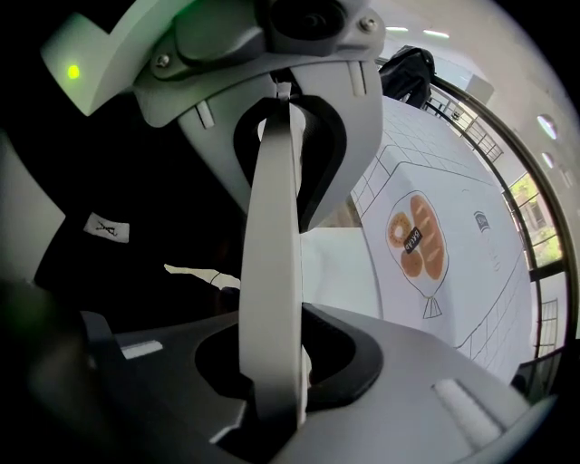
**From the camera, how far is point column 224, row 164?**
about 2.4in

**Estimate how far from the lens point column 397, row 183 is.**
about 7.8in

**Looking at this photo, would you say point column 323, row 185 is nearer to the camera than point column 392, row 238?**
yep

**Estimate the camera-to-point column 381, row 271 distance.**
about 10.7in

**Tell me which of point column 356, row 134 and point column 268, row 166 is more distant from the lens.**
point column 268, row 166

